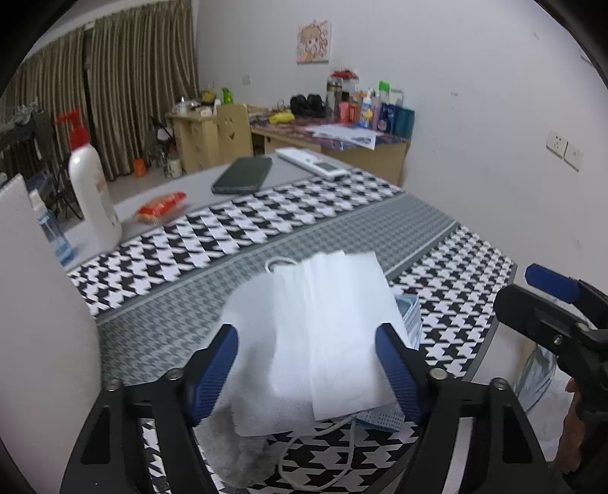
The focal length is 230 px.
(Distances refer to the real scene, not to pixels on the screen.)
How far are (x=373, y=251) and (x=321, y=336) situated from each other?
0.486ft

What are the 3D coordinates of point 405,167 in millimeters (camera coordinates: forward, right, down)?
(1004, 486, -475)

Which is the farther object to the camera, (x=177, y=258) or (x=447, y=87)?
(x=447, y=87)

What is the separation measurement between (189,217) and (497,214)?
107.7 cm

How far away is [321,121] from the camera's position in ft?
3.16

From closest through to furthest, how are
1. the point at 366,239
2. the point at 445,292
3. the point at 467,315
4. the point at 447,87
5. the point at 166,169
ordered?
the point at 467,315
the point at 445,292
the point at 366,239
the point at 447,87
the point at 166,169

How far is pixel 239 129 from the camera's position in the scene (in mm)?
887

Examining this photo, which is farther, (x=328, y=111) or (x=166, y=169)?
(x=166, y=169)

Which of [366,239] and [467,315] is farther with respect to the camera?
[366,239]

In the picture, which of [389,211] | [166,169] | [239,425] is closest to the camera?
[239,425]

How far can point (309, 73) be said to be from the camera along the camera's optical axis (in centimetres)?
112.0

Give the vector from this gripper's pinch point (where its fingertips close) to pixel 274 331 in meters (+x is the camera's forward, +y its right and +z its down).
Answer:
(0.019, -0.021, 0.009)

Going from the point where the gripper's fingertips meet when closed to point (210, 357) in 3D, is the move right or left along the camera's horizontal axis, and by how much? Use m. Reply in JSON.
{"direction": "left", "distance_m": 0.037}

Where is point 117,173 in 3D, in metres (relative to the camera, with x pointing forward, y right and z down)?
(2.432, -2.791, -1.348)

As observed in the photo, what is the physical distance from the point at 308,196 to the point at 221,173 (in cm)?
19.6

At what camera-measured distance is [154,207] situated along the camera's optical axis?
0.28 metres

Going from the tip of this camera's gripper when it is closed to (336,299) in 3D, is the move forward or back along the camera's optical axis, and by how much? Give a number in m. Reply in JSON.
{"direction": "forward", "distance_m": 0.026}

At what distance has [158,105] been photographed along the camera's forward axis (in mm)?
2294

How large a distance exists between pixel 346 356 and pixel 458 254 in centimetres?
23.7

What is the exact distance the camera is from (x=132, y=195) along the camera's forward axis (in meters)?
1.99

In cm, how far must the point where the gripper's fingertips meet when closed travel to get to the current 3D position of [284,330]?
2.4

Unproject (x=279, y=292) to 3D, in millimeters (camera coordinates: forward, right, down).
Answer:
(169, -19, 21)

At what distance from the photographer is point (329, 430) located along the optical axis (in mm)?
124

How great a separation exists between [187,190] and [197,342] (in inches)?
11.68

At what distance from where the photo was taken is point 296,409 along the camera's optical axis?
0.382ft

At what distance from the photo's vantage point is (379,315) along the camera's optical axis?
14.6 centimetres

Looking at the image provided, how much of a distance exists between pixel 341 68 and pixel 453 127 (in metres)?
0.71
